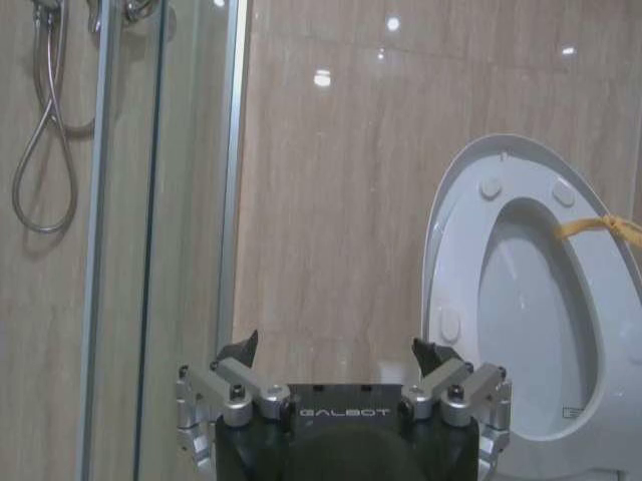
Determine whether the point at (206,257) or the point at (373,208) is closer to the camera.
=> The point at (206,257)
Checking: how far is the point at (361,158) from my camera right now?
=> 86.3cm
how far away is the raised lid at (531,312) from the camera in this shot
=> 58.7cm
